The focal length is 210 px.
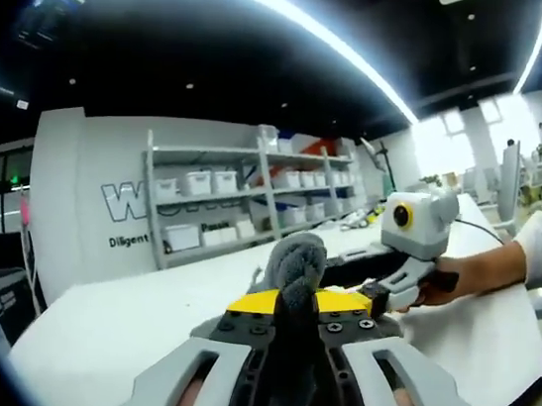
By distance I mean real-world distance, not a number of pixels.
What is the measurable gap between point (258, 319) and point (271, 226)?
327.4 centimetres

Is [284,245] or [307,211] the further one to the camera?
[307,211]

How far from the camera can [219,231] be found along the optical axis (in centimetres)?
257.1

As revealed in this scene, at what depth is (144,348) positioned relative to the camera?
0.774ft

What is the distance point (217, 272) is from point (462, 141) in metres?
5.802

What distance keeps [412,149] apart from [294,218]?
4.100 metres

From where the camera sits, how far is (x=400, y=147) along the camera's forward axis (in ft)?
16.485

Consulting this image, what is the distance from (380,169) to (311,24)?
1688 mm

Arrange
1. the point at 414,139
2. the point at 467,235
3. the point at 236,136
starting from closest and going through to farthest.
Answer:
1. the point at 467,235
2. the point at 236,136
3. the point at 414,139

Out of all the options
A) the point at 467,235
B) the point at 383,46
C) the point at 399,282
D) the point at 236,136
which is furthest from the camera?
the point at 236,136

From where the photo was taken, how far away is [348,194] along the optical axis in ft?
16.220

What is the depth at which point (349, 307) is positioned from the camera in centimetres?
8.8

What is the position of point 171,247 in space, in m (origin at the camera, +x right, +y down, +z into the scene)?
(-1.118, 0.493, 2.136)

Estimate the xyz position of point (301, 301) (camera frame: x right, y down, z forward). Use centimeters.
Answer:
(1.6, 5.6, 10.8)

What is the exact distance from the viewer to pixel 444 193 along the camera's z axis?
0.167 meters

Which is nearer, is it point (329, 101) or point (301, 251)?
point (301, 251)

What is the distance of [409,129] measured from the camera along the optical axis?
4.663m

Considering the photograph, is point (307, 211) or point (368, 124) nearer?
point (307, 211)

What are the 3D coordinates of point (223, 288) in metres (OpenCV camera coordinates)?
(-0.140, 0.243, 0.555)

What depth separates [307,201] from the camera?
170.27 inches

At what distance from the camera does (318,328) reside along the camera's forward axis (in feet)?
0.252

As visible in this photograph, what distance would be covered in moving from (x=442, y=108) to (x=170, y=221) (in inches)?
248.99

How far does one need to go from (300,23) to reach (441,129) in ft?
15.674
